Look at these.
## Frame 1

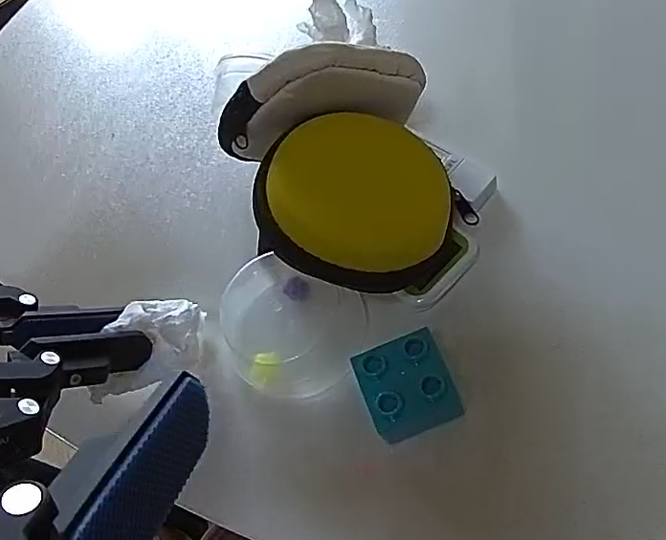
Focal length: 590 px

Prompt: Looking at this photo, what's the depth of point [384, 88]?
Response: ~9.1 inches.

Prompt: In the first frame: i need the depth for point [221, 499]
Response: ~8.6 inches.

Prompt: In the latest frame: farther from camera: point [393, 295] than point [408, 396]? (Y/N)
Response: Y.

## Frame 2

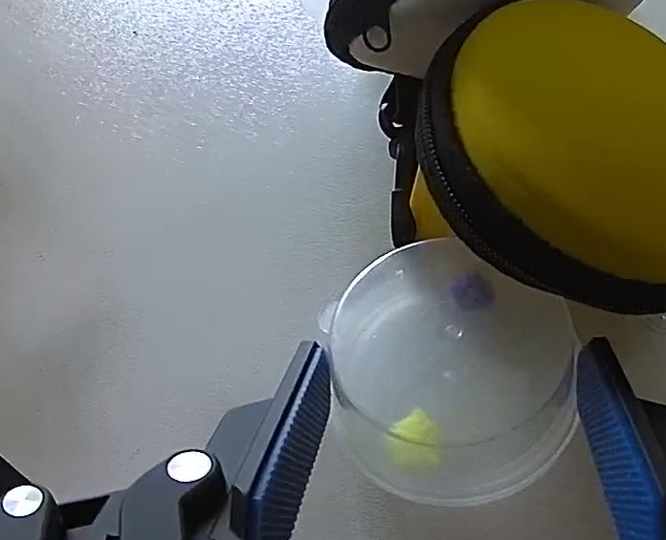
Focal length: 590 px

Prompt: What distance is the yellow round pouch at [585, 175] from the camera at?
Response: ~3.9 inches.

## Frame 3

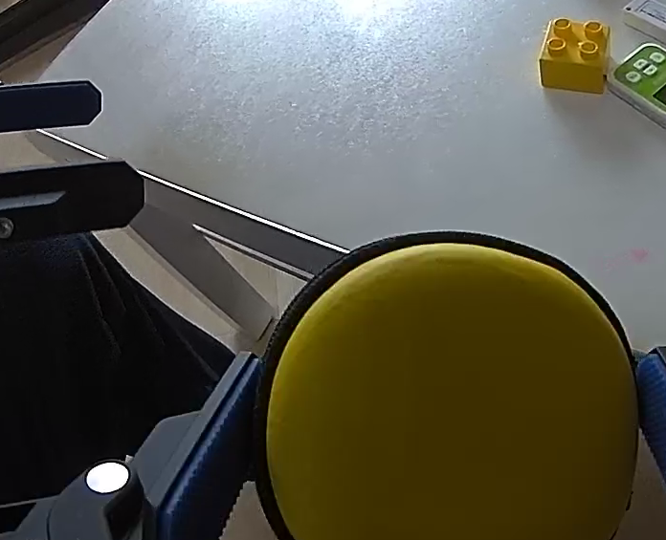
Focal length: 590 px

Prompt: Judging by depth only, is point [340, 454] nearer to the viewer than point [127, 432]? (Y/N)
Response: Y.

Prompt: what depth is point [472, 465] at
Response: ~3.8 inches.

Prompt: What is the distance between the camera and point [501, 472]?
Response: ~3.7 inches.

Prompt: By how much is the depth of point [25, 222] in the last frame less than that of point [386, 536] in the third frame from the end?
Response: 2.7 inches.

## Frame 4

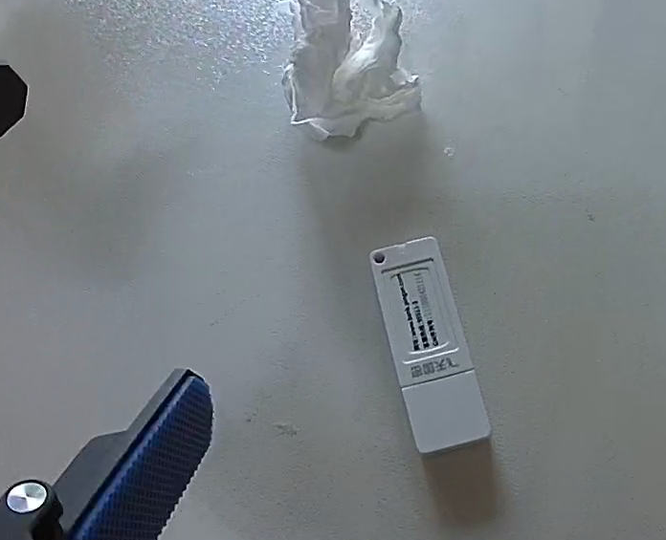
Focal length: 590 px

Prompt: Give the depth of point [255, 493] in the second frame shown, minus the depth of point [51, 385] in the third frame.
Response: -8.2 inches.

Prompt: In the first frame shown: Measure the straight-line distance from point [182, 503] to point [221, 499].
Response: ~0.7 inches.

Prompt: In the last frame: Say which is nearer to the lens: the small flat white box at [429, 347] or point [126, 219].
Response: The small flat white box at [429, 347].

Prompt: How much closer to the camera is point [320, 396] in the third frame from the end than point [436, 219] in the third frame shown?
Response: 5.4 inches.

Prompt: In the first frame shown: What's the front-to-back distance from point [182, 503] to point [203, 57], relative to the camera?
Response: ~5.5 inches.

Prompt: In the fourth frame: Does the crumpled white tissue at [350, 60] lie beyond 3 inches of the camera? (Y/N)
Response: Y.

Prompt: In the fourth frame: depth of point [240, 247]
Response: ~7.1 inches.

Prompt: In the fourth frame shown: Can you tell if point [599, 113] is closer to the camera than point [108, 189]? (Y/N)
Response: Y.

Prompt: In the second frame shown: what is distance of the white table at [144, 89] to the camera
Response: ~8.4 inches.

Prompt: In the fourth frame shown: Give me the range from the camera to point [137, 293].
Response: ~7.2 inches.

